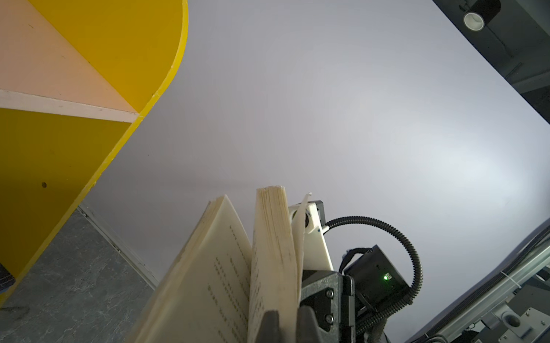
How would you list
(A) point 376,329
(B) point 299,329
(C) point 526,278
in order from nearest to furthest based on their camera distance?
(B) point 299,329 < (A) point 376,329 < (C) point 526,278

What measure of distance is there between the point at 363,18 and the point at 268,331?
67.5cm

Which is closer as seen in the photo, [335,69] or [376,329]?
[376,329]

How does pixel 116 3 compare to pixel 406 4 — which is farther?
pixel 406 4

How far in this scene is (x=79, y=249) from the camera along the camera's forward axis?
22.04 inches

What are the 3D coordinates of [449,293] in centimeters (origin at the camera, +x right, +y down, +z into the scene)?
(44.3, 29.1, 60.1)

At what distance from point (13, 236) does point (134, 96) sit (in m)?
0.219

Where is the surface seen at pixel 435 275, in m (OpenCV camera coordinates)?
(0.409, 0.248, 0.604)

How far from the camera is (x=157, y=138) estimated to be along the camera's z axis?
664 mm

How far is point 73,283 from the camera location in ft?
1.628

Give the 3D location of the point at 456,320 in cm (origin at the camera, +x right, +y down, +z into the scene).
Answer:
(44.3, 34.0, 57.2)

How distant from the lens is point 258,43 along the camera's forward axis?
621mm

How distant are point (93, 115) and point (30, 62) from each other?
0.048 m

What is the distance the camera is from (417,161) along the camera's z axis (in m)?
0.596

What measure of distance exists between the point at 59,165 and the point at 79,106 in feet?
0.403

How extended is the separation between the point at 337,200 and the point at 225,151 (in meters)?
0.310

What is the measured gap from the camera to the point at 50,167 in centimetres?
28.1

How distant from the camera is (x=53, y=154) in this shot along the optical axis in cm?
27.8

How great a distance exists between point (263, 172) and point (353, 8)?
16.54 inches

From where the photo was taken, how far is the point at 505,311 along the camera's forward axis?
552 millimetres

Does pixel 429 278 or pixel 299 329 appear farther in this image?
pixel 429 278

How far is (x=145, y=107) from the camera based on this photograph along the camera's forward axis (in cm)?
26.8

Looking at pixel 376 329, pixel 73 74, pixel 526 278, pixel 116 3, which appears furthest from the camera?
pixel 526 278
